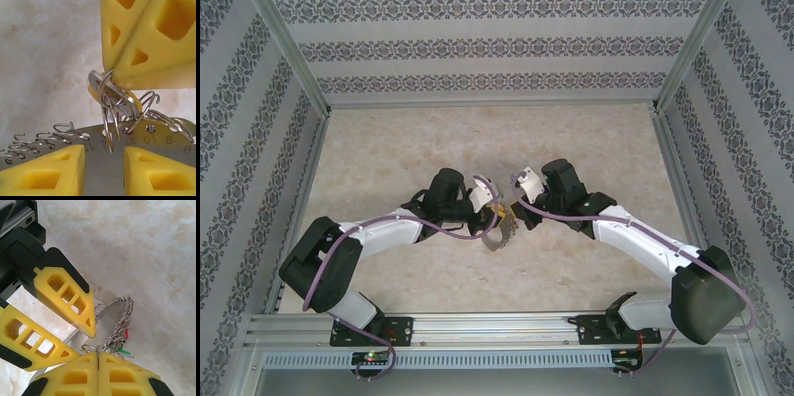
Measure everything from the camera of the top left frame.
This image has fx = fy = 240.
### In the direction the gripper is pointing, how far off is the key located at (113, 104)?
0.9 centimeters.

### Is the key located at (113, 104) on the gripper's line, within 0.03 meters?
Yep.

